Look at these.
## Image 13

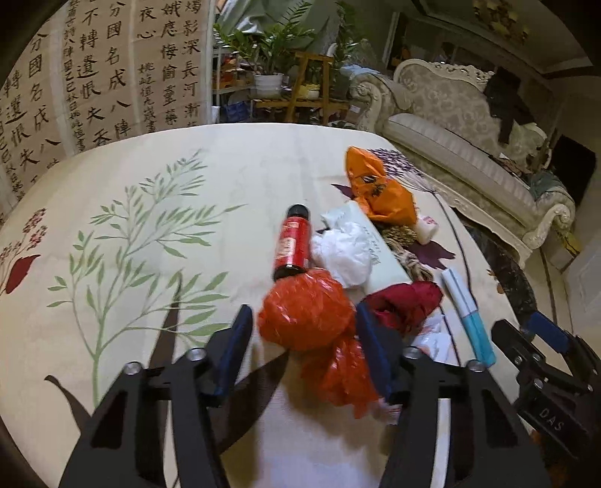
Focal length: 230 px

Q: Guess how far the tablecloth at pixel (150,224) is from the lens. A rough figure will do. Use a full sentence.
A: The tablecloth at pixel (150,224) lies at roughly 175 millimeters from the camera.
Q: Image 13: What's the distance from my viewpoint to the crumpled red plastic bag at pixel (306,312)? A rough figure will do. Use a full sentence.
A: The distance between the lens and the crumpled red plastic bag at pixel (306,312) is 97 millimeters.
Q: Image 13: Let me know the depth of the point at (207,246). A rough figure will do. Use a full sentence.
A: Looking through the camera, the point at (207,246) is about 168 millimeters away.
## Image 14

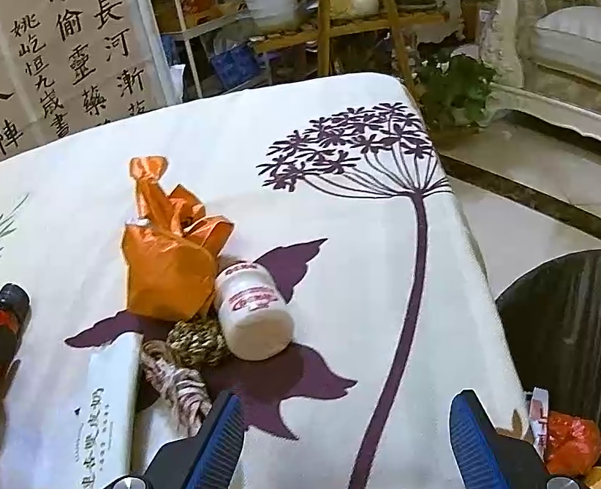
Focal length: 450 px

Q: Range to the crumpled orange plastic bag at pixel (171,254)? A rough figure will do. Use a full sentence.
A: The scene depth at the crumpled orange plastic bag at pixel (171,254) is 161 millimeters.
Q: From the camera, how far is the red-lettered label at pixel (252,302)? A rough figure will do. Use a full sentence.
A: In camera coordinates, the red-lettered label at pixel (252,302) has a depth of 157 millimeters.
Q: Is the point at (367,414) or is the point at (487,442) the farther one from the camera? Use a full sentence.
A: In this photo, of the point at (367,414) and the point at (487,442), the more distant one is the point at (367,414).
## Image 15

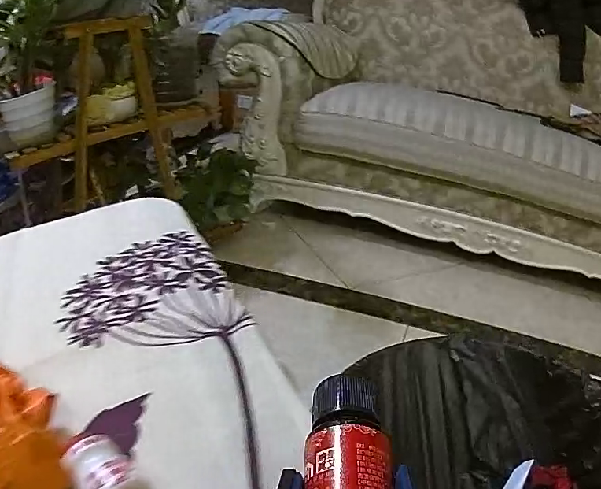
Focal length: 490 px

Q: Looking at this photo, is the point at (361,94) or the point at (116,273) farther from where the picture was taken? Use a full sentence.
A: When the point at (361,94) and the point at (116,273) are compared by camera distance, the farther is the point at (361,94).
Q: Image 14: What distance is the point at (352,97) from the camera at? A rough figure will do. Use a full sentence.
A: From where the picture was taken, the point at (352,97) is about 341 millimeters away.
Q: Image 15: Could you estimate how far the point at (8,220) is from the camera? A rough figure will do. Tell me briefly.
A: The point at (8,220) sits 1294 millimeters from the camera.
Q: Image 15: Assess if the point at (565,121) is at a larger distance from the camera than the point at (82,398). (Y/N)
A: Y
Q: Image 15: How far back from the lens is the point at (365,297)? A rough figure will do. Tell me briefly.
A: The depth of the point at (365,297) is 1362 millimeters.
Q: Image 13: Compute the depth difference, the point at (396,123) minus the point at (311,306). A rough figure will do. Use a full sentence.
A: Measured from the camera, the point at (396,123) sits behind the point at (311,306) by 1152 millimeters.
